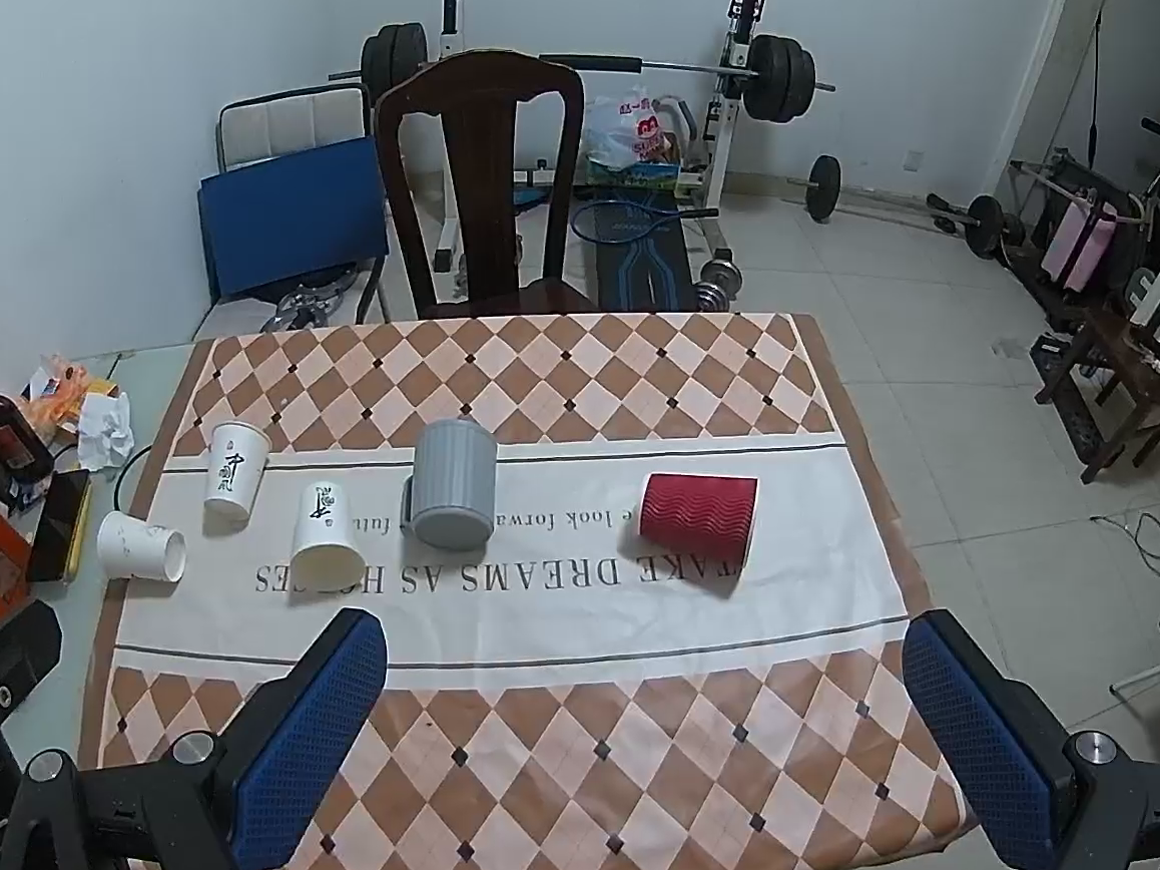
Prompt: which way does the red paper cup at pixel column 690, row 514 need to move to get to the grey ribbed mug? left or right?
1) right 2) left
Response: 2

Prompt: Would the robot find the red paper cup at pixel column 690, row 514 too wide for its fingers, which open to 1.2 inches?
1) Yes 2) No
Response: 1

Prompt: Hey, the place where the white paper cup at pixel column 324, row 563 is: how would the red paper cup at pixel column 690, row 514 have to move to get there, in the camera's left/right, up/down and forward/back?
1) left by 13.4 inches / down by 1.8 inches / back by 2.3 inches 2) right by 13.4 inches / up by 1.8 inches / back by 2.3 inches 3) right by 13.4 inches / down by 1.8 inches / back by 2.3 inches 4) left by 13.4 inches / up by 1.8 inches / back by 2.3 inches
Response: 1

